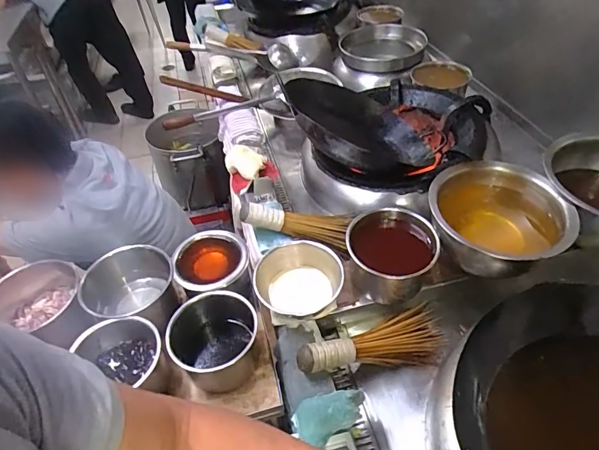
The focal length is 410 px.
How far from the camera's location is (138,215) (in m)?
1.108

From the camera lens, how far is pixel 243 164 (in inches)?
44.24

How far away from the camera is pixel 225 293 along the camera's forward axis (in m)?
0.777

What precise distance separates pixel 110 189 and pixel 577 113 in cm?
148.3

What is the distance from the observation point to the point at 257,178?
3.509 feet

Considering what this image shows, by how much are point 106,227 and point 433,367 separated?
81.3cm

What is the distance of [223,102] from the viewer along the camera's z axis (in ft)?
4.505

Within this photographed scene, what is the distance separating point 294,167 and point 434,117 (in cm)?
45.1

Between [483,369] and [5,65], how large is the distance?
99.41 inches

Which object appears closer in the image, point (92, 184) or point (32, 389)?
point (32, 389)

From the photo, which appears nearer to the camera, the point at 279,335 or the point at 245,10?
the point at 279,335

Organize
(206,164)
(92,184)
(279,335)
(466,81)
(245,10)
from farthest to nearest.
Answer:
(245,10) → (206,164) → (466,81) → (92,184) → (279,335)

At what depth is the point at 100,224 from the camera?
1.008 metres

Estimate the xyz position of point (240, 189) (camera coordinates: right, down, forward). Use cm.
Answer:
(-15.7, -9.3, 108.8)

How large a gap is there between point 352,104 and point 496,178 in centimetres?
50.5

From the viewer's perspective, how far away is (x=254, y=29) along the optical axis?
1828 mm

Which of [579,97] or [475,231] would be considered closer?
[475,231]

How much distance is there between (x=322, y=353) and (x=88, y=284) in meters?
0.474

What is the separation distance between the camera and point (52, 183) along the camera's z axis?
3.399 ft

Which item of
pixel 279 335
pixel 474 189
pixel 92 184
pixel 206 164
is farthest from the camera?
pixel 206 164

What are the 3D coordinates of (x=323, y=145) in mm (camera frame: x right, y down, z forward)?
(59, -197, 1019)

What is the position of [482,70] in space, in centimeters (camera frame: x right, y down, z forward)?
(65.0, -54.9, 145.8)

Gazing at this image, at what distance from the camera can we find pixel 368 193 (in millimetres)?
1047
